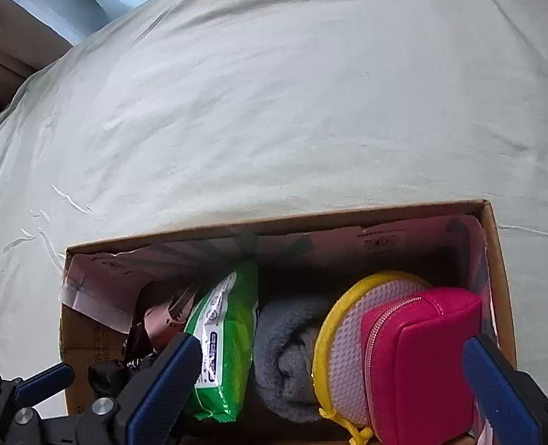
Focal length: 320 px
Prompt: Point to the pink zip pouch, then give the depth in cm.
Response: (421,370), 13.2 centimetres

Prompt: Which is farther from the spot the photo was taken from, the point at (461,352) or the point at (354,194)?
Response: The point at (354,194)

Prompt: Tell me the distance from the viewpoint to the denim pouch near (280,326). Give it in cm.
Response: Denim pouch not visible

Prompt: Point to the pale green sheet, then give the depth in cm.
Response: (329,98), 28.0 centimetres

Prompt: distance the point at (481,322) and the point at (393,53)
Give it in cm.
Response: 25.9 centimetres

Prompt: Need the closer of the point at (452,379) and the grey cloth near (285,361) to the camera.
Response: The point at (452,379)

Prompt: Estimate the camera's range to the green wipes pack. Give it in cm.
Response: 16.4 centimetres

